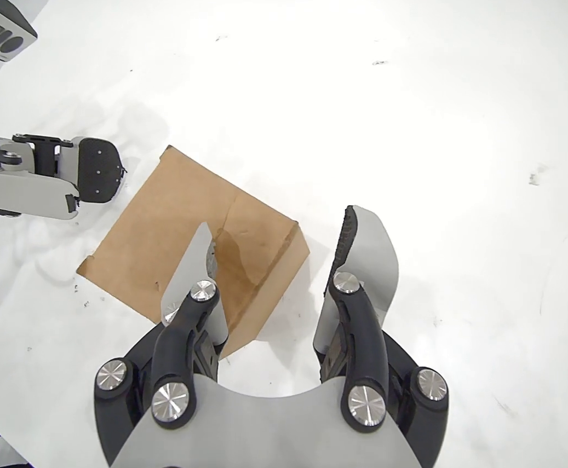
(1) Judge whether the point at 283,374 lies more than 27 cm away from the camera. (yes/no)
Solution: No
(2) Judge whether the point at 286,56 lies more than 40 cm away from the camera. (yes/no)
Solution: No
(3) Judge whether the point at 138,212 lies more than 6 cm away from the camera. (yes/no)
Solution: Yes
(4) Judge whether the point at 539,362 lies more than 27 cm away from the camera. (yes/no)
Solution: No
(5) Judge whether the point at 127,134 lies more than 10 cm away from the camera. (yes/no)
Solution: Yes
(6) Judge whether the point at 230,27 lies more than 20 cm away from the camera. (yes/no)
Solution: Yes
